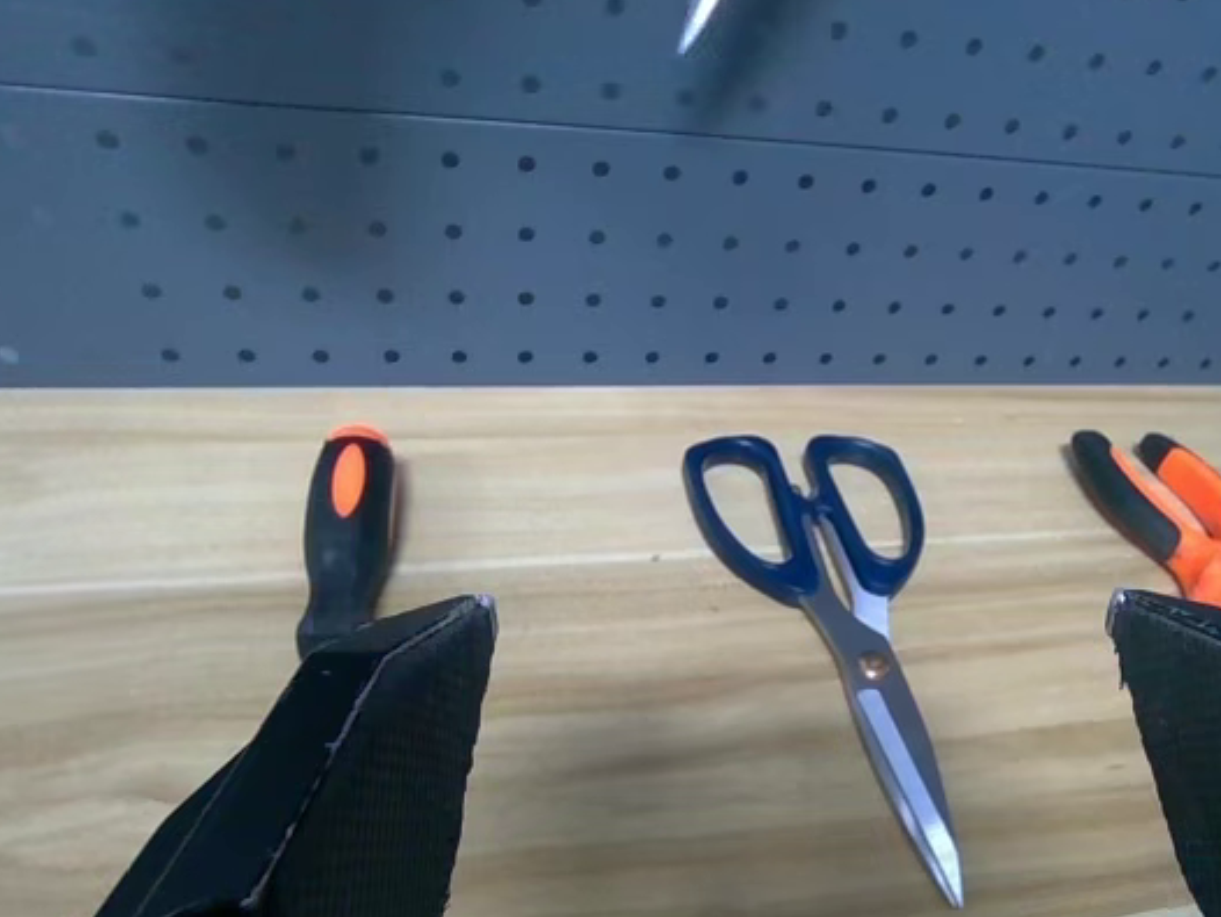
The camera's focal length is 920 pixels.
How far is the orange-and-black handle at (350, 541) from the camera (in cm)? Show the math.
True span: about 2.3 cm
Opposite edges: (306, 539), (391, 544)
Span in pixels = sqrt((391 - 306)^2 + (544 - 539)^2) = 85 px
Depth = focal length * true span / span in pixels = 920 * 2.3 / 85 = 24.9 cm
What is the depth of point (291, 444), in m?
0.31
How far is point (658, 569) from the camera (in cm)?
29.3
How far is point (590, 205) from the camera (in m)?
0.31
